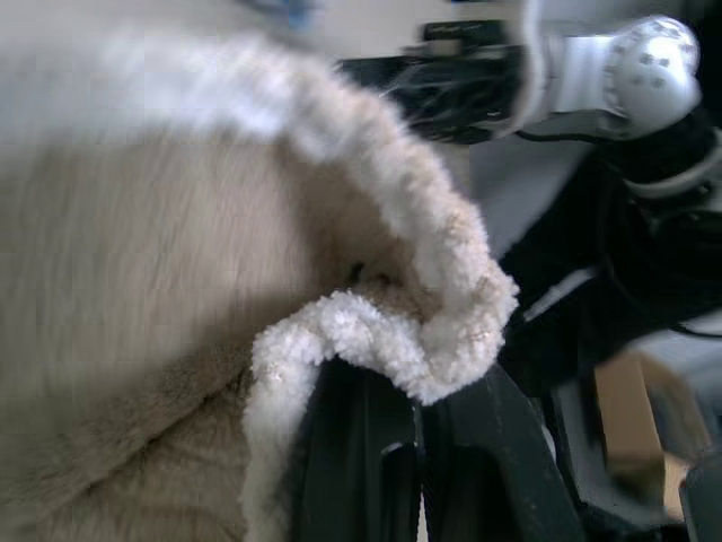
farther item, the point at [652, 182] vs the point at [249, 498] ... The point at [652, 182].
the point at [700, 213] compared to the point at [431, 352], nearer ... The point at [431, 352].
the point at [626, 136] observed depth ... 28.4 centimeters.
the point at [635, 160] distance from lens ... 29.6 centimeters.
